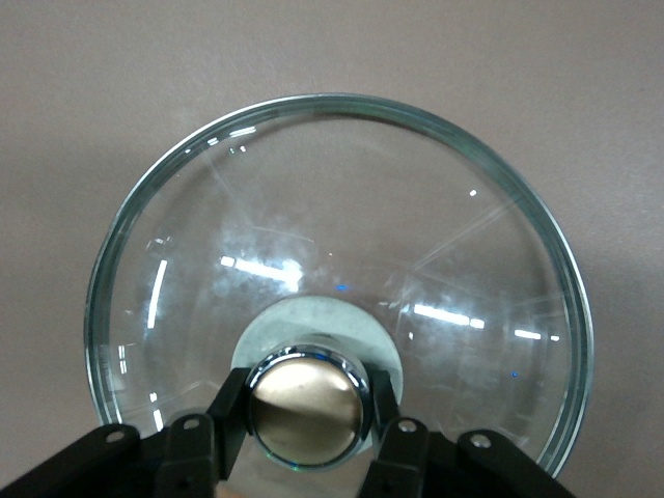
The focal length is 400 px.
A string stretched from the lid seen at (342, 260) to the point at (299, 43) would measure 10.9 centimeters.
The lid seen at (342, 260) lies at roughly 19.9 centimeters from the camera.
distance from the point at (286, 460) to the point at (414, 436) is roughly 4.9 centimeters
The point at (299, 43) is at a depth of 19.7 centimeters.
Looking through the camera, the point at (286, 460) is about 13.5 centimeters away.
